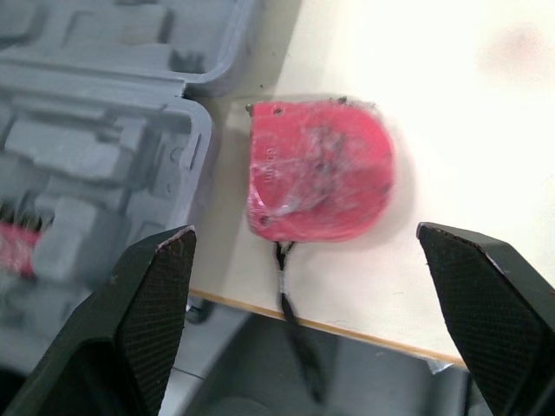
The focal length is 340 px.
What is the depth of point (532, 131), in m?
0.159
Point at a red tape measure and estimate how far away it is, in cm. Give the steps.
Pixel: (320, 169)
Endpoints: (249, 174), (393, 167)
Size in the image = sqrt((393 - 249)^2 + (174 - 167)^2) = 144 px
True size: about 6.3 cm
Depth = focal length * true size / size in the image = 340 * 6.3 / 144 = 14.9 cm
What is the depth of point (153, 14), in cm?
19.9
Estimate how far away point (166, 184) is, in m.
0.169
